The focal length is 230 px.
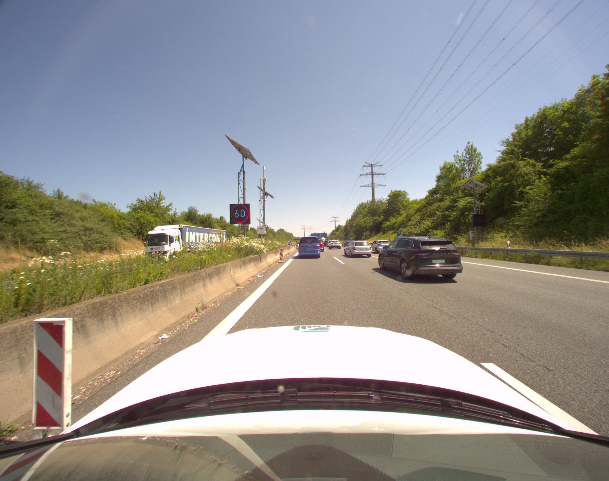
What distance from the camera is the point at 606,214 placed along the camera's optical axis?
44.7ft

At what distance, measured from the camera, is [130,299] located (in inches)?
132

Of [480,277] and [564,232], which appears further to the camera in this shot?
[564,232]

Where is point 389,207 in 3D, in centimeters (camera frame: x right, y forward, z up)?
(2108, 5973, 808)

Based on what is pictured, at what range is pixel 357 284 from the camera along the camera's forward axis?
773 centimetres

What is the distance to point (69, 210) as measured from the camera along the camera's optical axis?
26.0 metres

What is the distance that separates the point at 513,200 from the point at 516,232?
12.1ft

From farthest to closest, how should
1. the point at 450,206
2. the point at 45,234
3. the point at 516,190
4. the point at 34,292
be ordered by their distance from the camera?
the point at 450,206 → the point at 45,234 → the point at 516,190 → the point at 34,292

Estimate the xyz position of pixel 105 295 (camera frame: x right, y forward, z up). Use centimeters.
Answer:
(-304, 340, -84)

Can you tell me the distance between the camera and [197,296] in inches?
206

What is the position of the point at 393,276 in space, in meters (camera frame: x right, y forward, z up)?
(3.40, 9.14, -1.48)

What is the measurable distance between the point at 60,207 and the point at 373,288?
35.0 meters

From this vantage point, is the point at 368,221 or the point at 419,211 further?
the point at 368,221

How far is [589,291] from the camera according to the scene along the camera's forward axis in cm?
614

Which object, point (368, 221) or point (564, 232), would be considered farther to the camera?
point (368, 221)

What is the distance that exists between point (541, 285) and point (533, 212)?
13309 mm

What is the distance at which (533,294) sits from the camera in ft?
19.4

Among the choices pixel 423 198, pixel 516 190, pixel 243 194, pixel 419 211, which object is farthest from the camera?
pixel 423 198

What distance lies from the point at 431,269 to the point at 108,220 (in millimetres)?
39770

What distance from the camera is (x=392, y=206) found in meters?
59.2

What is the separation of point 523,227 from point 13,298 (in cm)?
2661

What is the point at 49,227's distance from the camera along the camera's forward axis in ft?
76.1

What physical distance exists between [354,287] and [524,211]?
1858 cm
